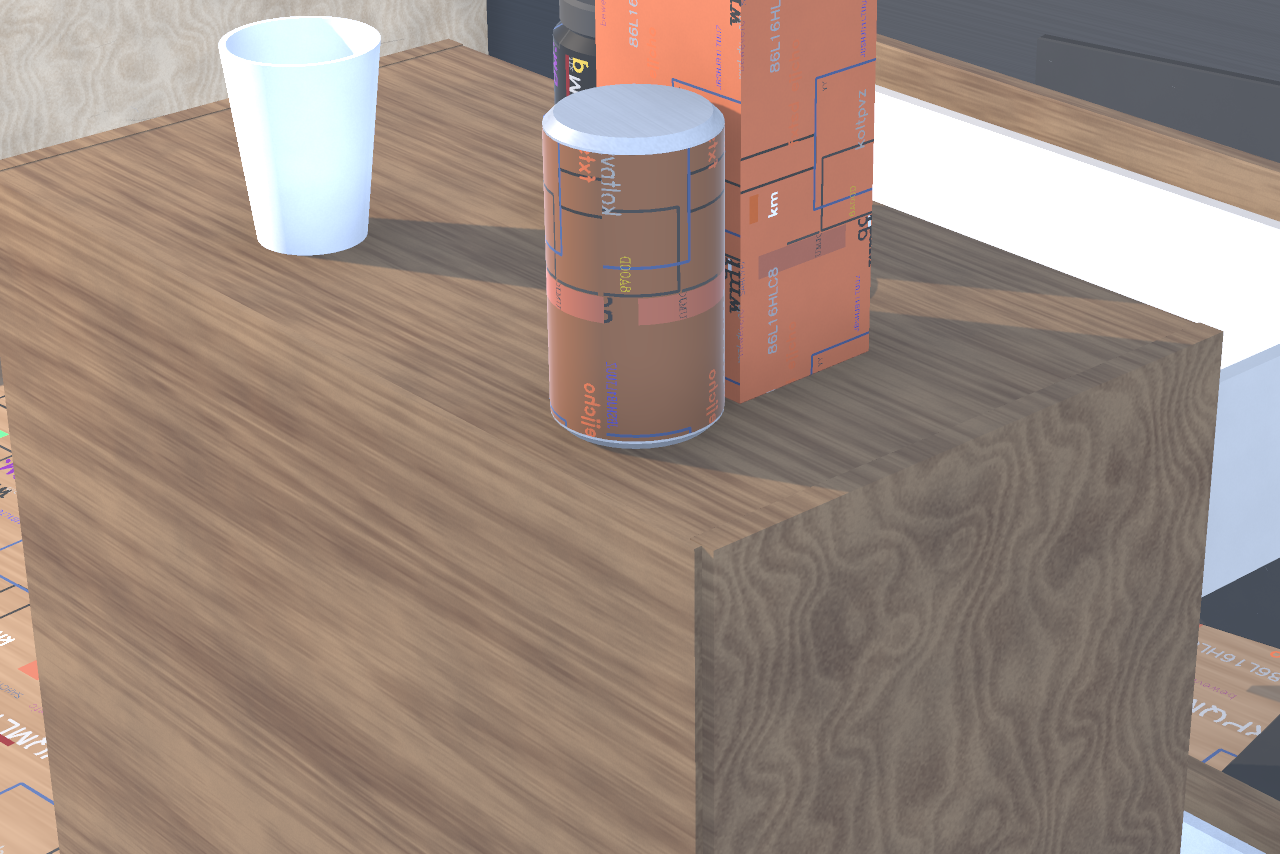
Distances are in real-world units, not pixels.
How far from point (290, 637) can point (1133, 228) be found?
0.47 metres

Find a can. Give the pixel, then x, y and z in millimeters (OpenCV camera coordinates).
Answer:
[635, 264], at (-2, -58, 1029)

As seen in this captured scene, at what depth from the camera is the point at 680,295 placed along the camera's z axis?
103.8 centimetres

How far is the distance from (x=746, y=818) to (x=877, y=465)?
0.14 m

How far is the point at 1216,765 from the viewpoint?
1.66m

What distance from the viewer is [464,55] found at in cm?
147.9

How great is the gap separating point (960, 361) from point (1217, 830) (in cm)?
38.1

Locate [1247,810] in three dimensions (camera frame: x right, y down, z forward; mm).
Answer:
(292, 184, 1382)

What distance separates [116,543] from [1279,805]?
565mm

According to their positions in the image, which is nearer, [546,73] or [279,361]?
[279,361]

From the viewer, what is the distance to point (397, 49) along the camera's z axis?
2632mm

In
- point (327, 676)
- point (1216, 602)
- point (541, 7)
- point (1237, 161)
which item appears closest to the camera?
point (327, 676)

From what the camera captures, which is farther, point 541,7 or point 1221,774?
point 541,7

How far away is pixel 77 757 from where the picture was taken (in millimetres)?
1446

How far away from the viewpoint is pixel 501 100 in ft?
4.64

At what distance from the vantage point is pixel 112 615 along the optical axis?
1.37 meters

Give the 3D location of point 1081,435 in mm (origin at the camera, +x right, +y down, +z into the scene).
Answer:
(171, 3, 1112)

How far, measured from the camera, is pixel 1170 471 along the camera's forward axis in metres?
1.16
